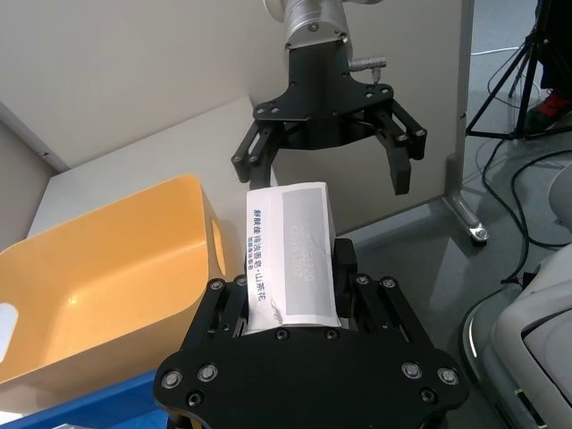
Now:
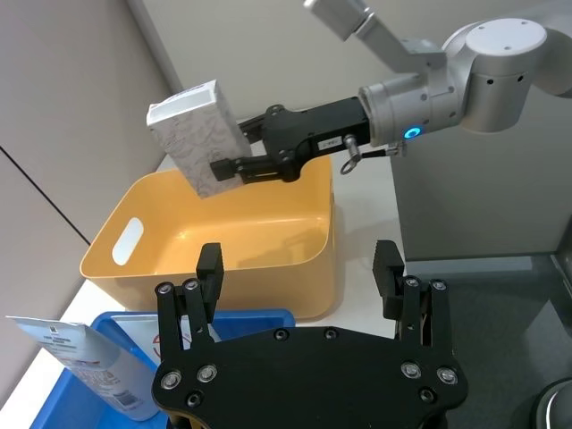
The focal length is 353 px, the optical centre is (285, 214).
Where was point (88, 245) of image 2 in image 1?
out of view
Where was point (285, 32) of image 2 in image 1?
[130, 52]
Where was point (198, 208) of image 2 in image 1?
[80, 268]
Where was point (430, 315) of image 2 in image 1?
on the gripper
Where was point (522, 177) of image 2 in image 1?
hidden
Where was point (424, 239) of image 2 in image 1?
[333, 217]
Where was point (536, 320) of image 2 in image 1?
[445, 258]
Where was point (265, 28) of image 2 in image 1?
[107, 51]
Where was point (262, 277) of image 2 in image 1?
[152, 335]
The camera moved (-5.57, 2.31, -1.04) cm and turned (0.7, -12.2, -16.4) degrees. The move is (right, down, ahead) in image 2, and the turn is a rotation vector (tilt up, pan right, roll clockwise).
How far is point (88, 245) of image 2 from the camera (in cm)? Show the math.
Same point in image 1: out of view, so can't triangulate
Depth ≈ 61.5 cm
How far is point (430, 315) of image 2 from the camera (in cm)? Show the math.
Same point in image 1: it moves with the camera, so can't triangulate
Depth ≈ 14.0 cm
